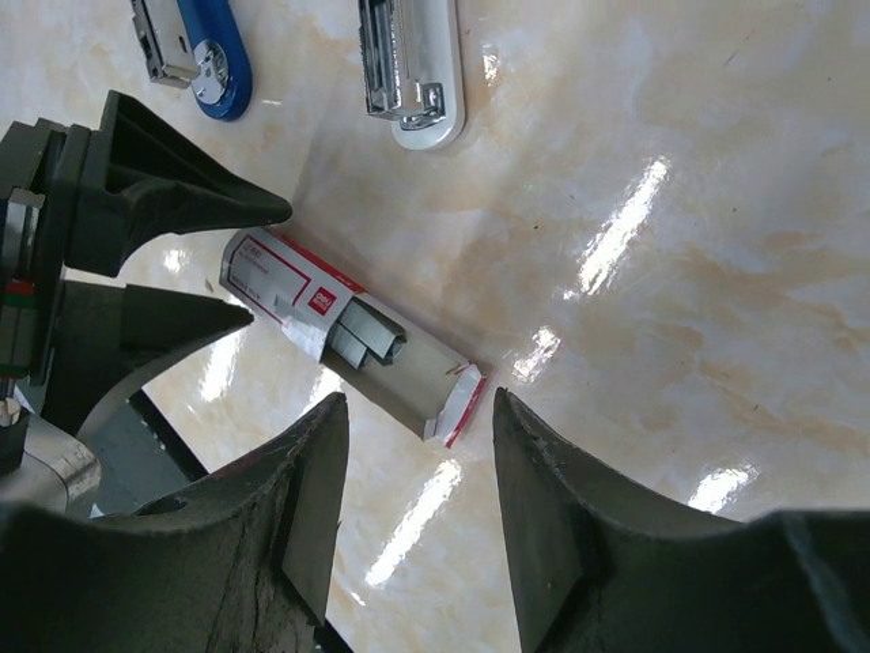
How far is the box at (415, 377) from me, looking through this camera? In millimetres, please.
Approximately 230mm.
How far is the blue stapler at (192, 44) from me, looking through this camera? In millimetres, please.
Approximately 250mm.
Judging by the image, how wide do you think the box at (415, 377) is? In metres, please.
I'd estimate 0.038m.
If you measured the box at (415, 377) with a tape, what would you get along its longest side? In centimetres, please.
About 13.7cm, I think.
